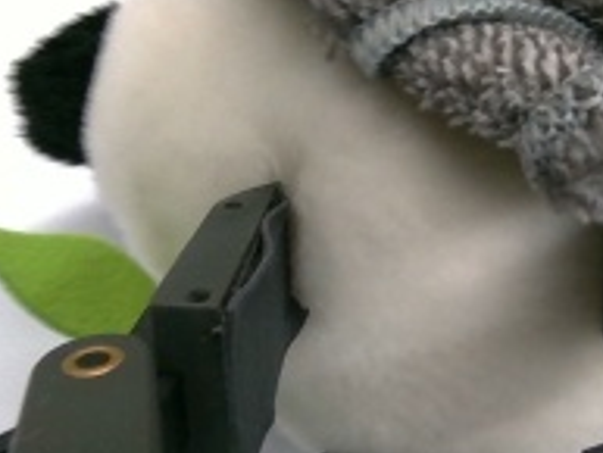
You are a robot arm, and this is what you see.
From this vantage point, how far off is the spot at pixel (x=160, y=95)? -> 103 mm
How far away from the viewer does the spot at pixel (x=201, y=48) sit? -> 103 mm
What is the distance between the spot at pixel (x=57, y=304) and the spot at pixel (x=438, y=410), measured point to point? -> 105 mm
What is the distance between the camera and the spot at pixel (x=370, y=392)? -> 101 mm
